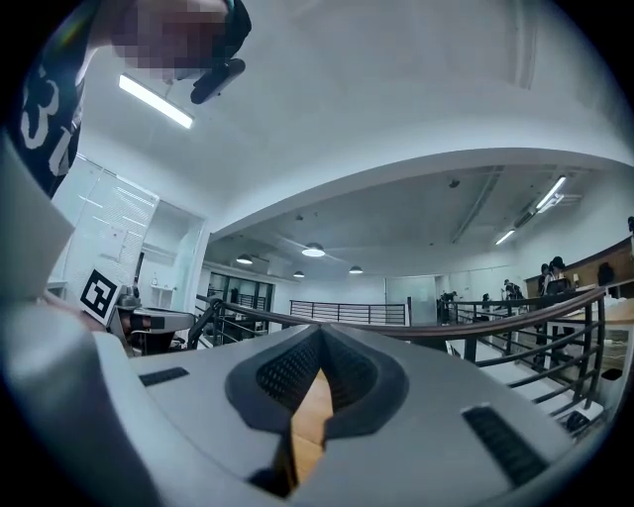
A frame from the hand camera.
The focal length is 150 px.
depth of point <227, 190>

From where the picture was taken, point <227, 190> is about 2.83 metres away.

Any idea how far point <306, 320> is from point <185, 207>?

The Euclidean distance from point <306, 320> to point <185, 207> measures 2.78 metres.

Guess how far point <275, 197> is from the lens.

In this image, the depth of point <275, 197> is roughly 1.66 metres.

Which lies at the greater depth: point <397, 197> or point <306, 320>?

Of point <397, 197> and point <306, 320>, the one with the larger depth is point <397, 197>.

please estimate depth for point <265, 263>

Point <265, 263> appears at a camera distance of 5.61 metres.

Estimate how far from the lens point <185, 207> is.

From the lens, point <185, 207> is about 2.05 metres away.

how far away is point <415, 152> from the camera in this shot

The picture puts point <415, 152> at a depth of 0.92 metres.

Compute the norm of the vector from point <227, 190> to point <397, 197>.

The Euclidean distance from point <227, 190> to point <397, 197> measures 3.86 metres.

